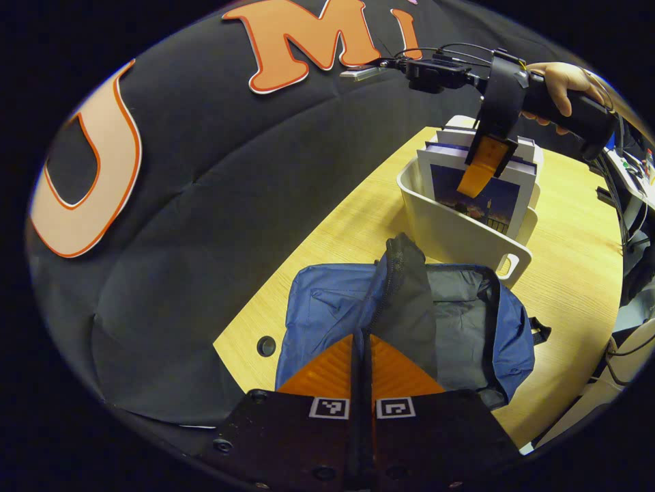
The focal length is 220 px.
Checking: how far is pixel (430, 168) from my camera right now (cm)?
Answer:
About 27.5 centimetres from the camera.
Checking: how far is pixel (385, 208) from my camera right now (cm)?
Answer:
About 54.6 centimetres from the camera.
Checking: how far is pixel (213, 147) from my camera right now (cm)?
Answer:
About 28.2 centimetres from the camera.
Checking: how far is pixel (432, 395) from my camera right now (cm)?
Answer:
About 5.9 centimetres from the camera.
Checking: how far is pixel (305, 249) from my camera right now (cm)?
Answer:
About 56.2 centimetres from the camera.
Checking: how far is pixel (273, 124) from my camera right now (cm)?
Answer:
About 32.9 centimetres from the camera.
